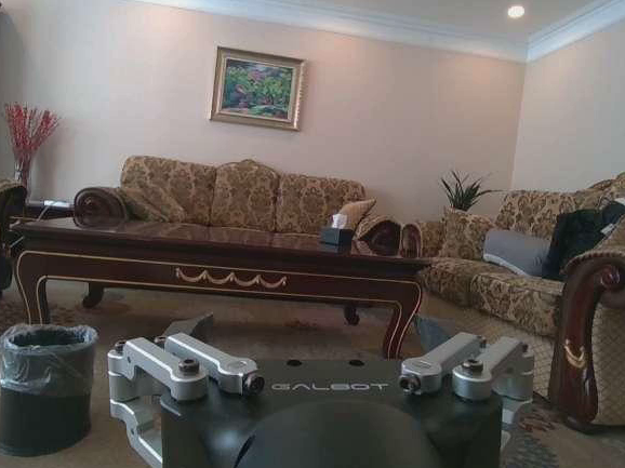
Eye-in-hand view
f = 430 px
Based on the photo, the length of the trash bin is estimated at 0.35 m.
